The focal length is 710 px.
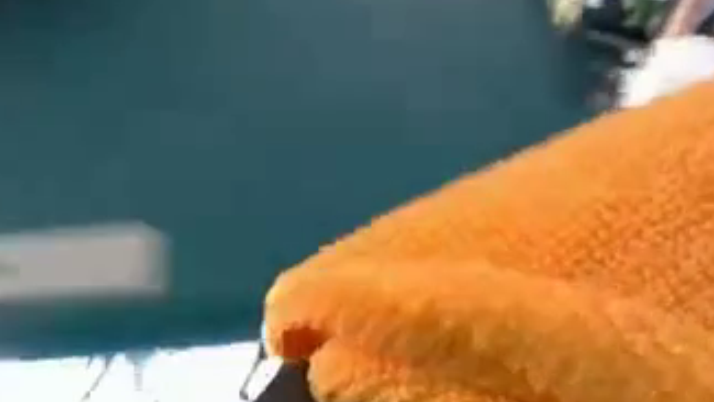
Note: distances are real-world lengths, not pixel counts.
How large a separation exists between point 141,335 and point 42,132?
0.157 ft

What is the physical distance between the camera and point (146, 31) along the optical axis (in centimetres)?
14.5

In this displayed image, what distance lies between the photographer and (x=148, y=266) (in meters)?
0.11

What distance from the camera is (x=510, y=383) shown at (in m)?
0.07

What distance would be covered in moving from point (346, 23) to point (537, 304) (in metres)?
0.09

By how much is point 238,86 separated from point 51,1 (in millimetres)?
51

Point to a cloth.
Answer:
(662,282)

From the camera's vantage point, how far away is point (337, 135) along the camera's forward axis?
13.0cm

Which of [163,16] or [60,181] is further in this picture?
[163,16]

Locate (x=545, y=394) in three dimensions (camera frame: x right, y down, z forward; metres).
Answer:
(0.019, 0.020, 0.073)

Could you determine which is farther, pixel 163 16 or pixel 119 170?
pixel 163 16

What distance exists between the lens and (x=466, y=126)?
5.16 inches

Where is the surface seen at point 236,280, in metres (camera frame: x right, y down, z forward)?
(-0.019, 0.013, 0.112)

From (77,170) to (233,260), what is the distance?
3.5 cm

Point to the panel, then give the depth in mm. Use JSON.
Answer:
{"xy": [132, 150], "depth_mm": 127}

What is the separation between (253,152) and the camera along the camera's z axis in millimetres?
127

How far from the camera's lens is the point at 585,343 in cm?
7.3

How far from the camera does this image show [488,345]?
0.07 m
